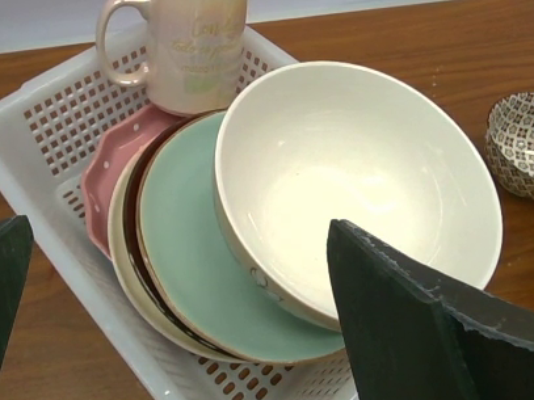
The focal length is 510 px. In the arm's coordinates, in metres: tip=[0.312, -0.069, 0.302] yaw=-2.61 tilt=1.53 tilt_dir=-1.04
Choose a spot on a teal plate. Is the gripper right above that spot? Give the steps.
Teal plate: pixel (204, 285)
Spot straight below the gripper: (192, 398)
Gap right in the image ≈ 0.008 m
Gap up in the image ≈ 0.071 m
Image right, in the arm's axes = (cos(yaw), sin(yaw)) = (cos(-2.61), sin(-2.61)) = (-0.862, -0.507)
Image up, in the arm's axes = (-sin(yaw), cos(yaw)) = (0.507, -0.862)
Move = gap right * image right + gap up * image up = 0.008 * (-0.862, -0.507) + 0.071 * (0.507, -0.862) = (0.029, -0.065) m
New position = tip + move = (0.312, -0.069) + (0.029, -0.065) = (0.341, -0.134) m
Distance to move = sqrt(0.029^2 + (-0.065)^2) = 0.071 m
Lined up (within 0.02 m)? 0.071 >= 0.02, so no
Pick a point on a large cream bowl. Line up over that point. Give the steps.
Large cream bowl: pixel (326, 140)
Spot straight below the gripper: (192, 398)
Gap right in the image ≈ 0.099 m
Gap up in the image ≈ 0.168 m
Image right, in the arm's axes = (cos(yaw), sin(yaw)) = (cos(-2.61), sin(-2.61)) = (-0.862, -0.507)
Image up, in the arm's axes = (-sin(yaw), cos(yaw)) = (0.507, -0.862)
Move = gap right * image right + gap up * image up = 0.099 * (-0.862, -0.507) + 0.168 * (0.507, -0.862) = (0.000, -0.195) m
New position = tip + move = (0.312, -0.069) + (0.000, -0.195) = (0.312, -0.264) m
Distance to move = sqrt(0.000^2 + (-0.195)^2) = 0.195 m
Lined up before moving (within 0.02 m)? 0.195 >= 0.02, so no
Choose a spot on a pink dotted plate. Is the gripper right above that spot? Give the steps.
Pink dotted plate: pixel (125, 138)
Spot straight below the gripper: (192, 398)
Gap right in the image ≈ -0.063 m
Gap up in the image ≈ 0.231 m
Image right, in the arm's axes = (cos(yaw), sin(yaw)) = (cos(-2.61), sin(-2.61)) = (-0.862, -0.507)
Image up, in the arm's axes = (-sin(yaw), cos(yaw)) = (0.507, -0.862)
Move = gap right * image right + gap up * image up = -0.063 * (-0.862, -0.507) + 0.231 * (0.507, -0.862) = (0.171, -0.167) m
New position = tip + move = (0.312, -0.069) + (0.171, -0.167) = (0.483, -0.236) m
Distance to move = sqrt(0.171^2 + (-0.167)^2) = 0.239 m
Lined up (within 0.02 m)? 0.239 >= 0.02, so no
